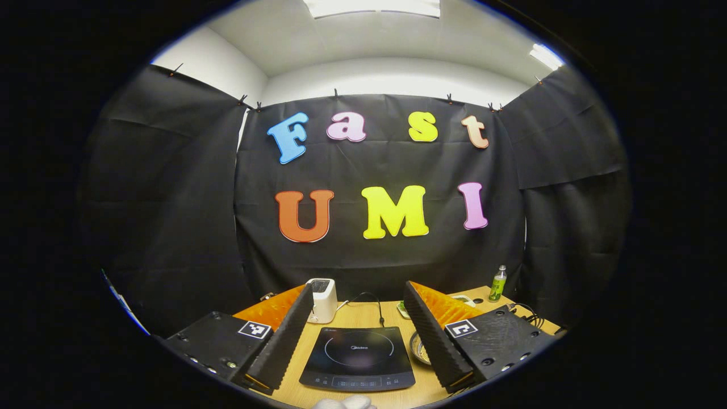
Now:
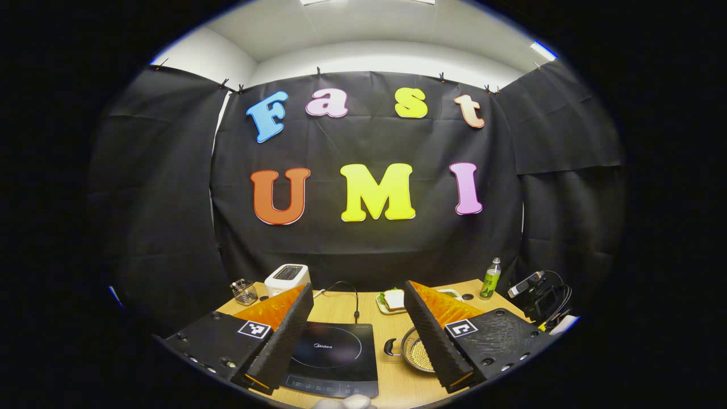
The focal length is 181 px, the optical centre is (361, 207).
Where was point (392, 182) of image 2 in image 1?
[408, 203]
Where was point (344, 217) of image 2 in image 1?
[365, 235]
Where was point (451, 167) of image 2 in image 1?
[459, 187]
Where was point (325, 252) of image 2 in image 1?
[348, 266]
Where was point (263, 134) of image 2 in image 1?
[285, 155]
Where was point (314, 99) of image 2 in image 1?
[334, 122]
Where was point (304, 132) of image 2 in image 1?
[326, 155]
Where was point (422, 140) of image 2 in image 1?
[434, 162]
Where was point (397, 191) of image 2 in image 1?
[413, 210]
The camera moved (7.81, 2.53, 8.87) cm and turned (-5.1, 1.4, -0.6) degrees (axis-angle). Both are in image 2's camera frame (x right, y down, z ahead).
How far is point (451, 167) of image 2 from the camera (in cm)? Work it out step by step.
Same point in image 1: (459, 187)
Lens distortion: too large to triangulate
Estimated depth ≈ 80.5 cm
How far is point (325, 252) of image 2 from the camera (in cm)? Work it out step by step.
Same point in image 1: (348, 266)
Lens distortion: too large to triangulate
Estimated depth ≈ 80.6 cm
